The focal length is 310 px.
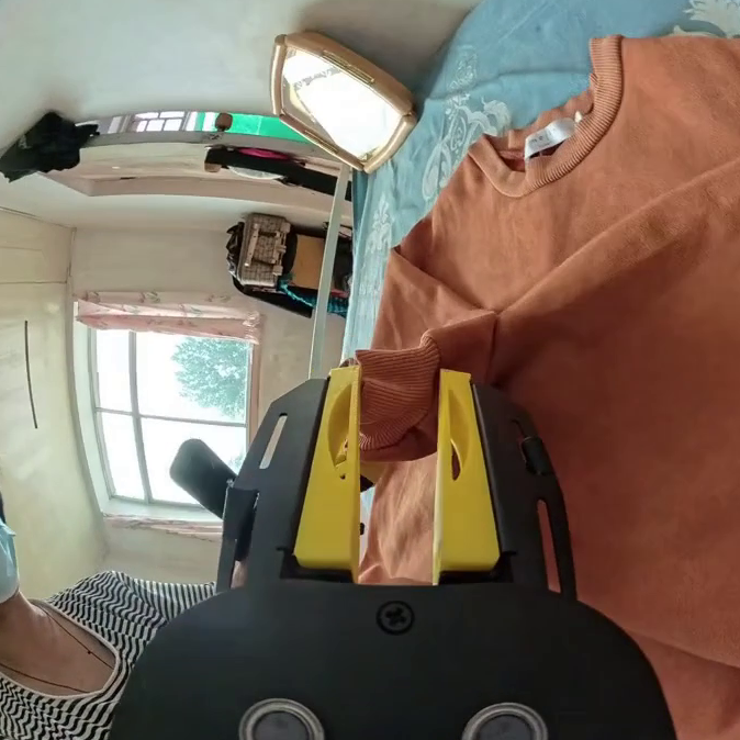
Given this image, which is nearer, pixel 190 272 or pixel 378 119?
pixel 378 119

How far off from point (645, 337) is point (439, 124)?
0.494 meters

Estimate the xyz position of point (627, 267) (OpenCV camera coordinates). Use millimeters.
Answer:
(139, -58, 126)

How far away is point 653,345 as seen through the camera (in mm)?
119

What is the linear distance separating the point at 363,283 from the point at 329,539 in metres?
0.786

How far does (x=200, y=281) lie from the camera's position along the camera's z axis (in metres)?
2.629

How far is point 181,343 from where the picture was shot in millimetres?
2886

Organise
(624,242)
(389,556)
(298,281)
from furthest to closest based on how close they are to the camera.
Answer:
1. (298,281)
2. (389,556)
3. (624,242)

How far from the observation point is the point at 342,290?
7.452ft

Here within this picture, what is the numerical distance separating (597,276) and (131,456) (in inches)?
172.27

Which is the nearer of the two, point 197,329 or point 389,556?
point 389,556

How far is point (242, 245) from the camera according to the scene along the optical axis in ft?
6.397

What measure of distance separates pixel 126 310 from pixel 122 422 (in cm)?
136.4

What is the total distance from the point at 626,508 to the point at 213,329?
3.066 metres

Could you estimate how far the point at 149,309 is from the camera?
253.0 centimetres

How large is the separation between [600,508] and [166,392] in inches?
146.59

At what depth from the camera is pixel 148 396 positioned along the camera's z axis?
295.6 cm

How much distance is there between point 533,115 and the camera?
8.35 inches

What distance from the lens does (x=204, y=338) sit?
2.881m

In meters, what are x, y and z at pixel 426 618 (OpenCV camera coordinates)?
(0.009, 0.043, 0.042)

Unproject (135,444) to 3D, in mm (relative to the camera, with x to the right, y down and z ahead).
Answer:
(-2830, 850, 3041)

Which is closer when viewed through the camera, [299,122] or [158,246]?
[299,122]

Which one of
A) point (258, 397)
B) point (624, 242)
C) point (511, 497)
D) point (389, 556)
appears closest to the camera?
point (511, 497)
